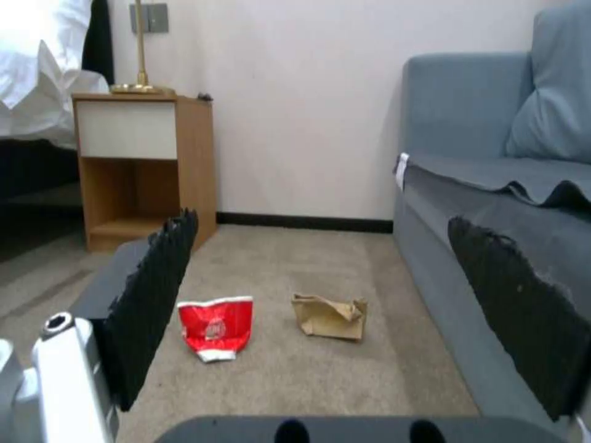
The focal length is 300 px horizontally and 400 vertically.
Out of the spot at [143, 343] and the spot at [230, 266], the one further from the camera is the spot at [230, 266].
Seen from the camera, the spot at [241, 71] lies at a depth of 1.373 m.
From where the picture was taken, the spot at [122, 171] is about 1.302 m away.
The distance of the spot at [122, 171] from the spot at [297, 234] is about 0.798 m.
distance from the spot at [230, 266] to the spot at [276, 410] is roughly 0.571 m
The additional distance from the camera to the spot at [186, 199], beyond the spot at [276, 410], is 0.571 m.
